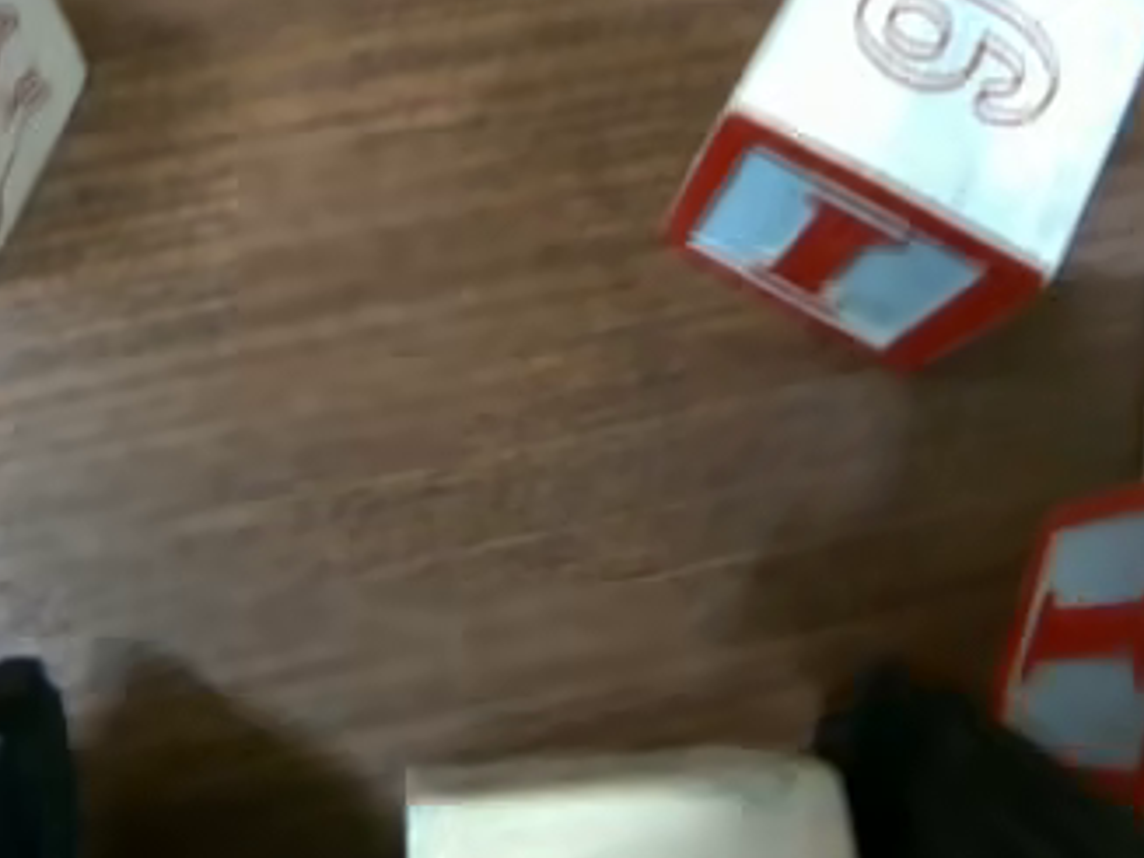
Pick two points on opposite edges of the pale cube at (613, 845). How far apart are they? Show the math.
Actual span ≈ 3.0 cm
Edge pixels: (407, 845), (855, 845)
Span in the image = 855 - 407 = 448 px
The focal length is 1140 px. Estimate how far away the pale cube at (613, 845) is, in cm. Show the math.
Depth = focal length * actual span / span in the image = 1140 * 3.0 / 448 = 7.6 cm
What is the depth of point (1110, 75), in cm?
9.7
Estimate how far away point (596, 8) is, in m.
0.131
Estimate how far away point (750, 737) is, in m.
0.107
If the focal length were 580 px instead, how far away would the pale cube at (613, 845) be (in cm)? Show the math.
Depth = focal length * actual span / span in the image = 580 * 3.0 / 448 = 3.9 cm
